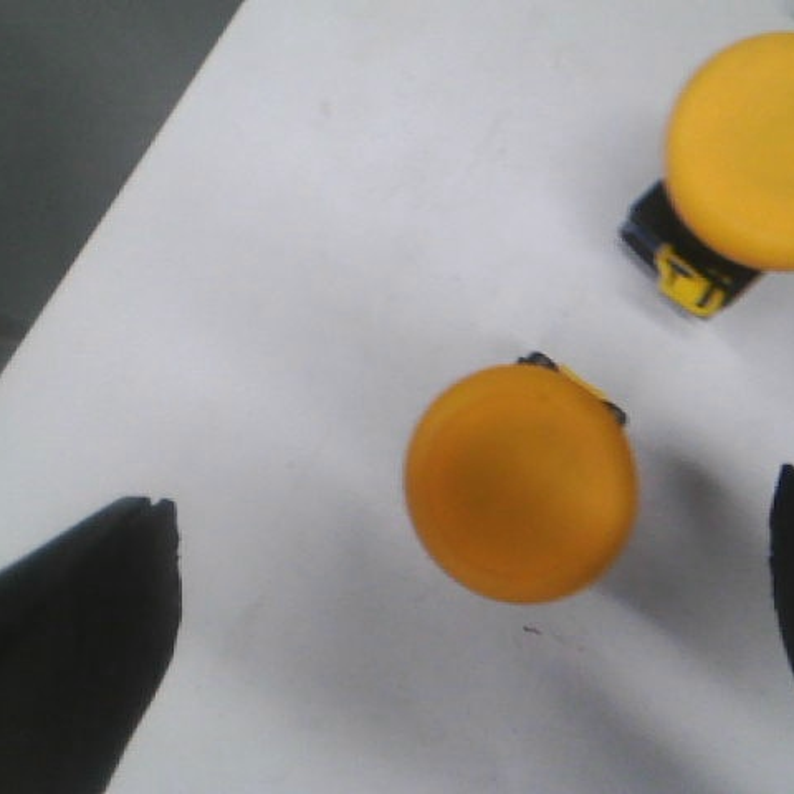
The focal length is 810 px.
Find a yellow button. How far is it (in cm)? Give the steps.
Pixel: (788, 131)
Endpoints: (788, 33), (788, 268)
Span in pixels = 268 - 33 = 235 px
Real span ~ 3.8 cm
Depth = focal length * real span / span in pixels = 810 * 3.8 / 235 = 13.1 cm
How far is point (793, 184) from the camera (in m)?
0.130
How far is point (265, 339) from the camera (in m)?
0.214
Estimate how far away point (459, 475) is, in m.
0.131
